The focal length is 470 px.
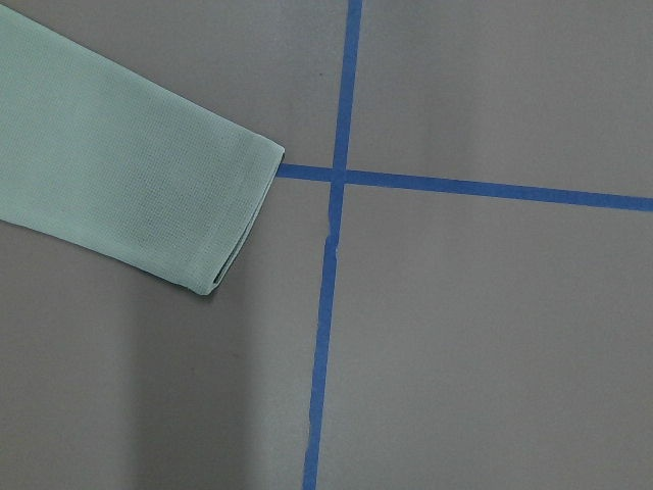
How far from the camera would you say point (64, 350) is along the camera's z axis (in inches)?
13.50

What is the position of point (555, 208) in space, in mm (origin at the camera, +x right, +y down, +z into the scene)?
(169, -26, 349)

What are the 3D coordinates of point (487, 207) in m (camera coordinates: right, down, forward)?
(0.118, -0.026, 0.348)

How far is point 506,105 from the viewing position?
347mm

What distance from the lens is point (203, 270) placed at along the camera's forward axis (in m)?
0.344

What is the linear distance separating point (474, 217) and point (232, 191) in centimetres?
17.9

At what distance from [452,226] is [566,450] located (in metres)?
0.191

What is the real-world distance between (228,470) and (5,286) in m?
0.210

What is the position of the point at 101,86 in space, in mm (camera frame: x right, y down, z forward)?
(-162, -113, 338)

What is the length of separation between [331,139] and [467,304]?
158 millimetres

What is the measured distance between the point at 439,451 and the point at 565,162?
23.4 centimetres

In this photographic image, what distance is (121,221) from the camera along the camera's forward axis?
1.120ft

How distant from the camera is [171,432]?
34.7 cm

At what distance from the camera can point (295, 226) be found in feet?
1.133

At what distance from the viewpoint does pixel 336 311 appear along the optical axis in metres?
0.347

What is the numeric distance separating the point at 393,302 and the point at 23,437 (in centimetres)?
28.8

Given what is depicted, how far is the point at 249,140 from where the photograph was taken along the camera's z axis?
0.340m

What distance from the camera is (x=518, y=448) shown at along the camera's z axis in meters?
0.353
